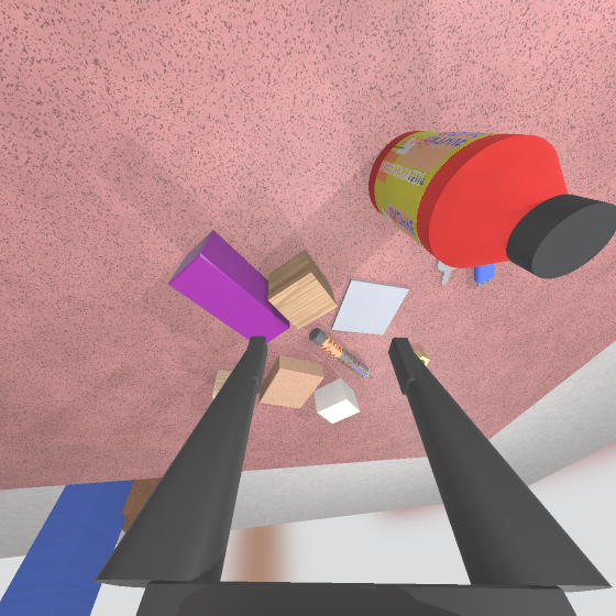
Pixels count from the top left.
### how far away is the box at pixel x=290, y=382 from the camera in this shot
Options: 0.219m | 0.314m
0.314m

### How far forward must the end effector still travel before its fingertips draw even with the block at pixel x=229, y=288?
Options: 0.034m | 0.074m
0.074m

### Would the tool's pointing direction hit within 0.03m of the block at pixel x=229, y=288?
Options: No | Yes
No

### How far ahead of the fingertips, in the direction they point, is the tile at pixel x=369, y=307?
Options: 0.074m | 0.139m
0.139m

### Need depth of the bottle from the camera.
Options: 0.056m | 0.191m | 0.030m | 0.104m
0.104m

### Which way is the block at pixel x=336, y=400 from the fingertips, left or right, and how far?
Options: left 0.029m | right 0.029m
right 0.029m

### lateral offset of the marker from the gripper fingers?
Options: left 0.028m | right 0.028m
right 0.028m

